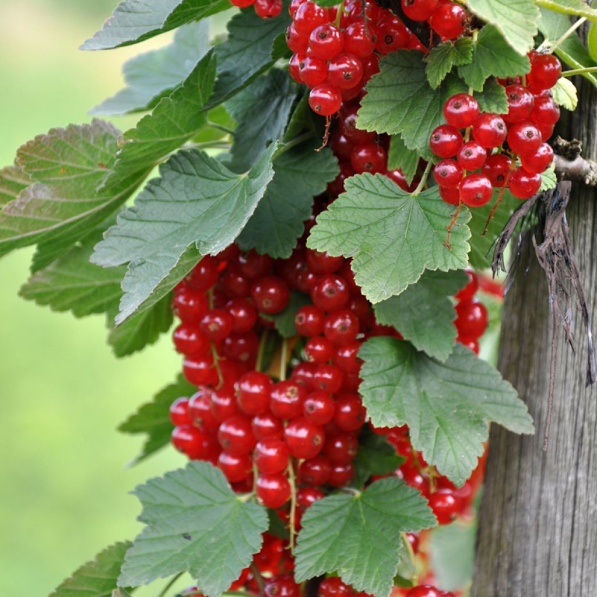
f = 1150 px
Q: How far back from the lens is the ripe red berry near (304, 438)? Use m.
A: ~0.284 metres.
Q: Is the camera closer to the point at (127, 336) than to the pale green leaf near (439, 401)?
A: No.
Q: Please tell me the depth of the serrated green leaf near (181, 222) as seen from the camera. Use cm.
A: ~27.6 centimetres.
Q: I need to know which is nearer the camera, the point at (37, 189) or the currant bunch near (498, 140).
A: The currant bunch near (498, 140).
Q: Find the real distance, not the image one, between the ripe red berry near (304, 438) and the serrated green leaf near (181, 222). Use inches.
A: ~2.4 inches.
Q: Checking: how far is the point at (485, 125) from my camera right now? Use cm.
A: ~25.0 centimetres.
